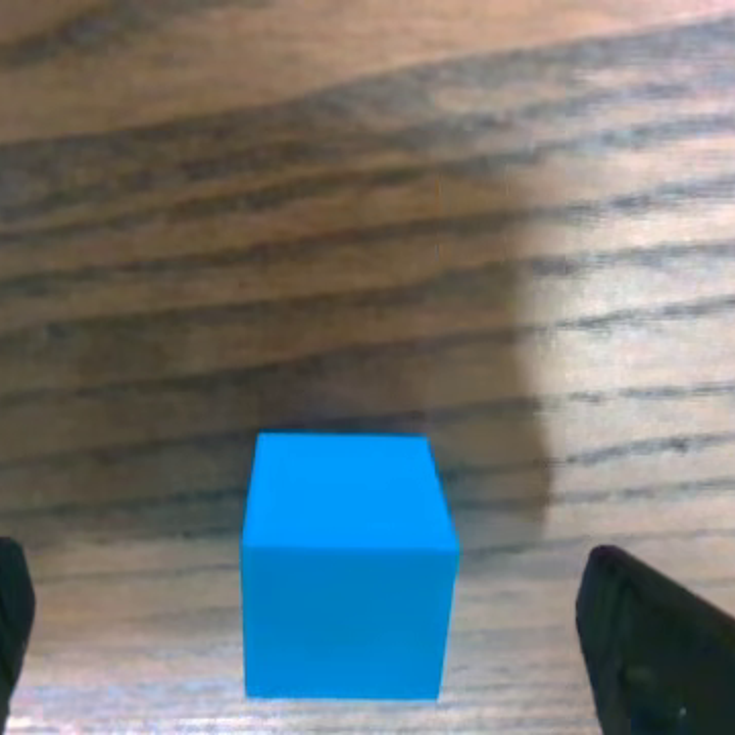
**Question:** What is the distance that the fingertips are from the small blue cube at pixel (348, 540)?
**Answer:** 0.025 m, roughly.

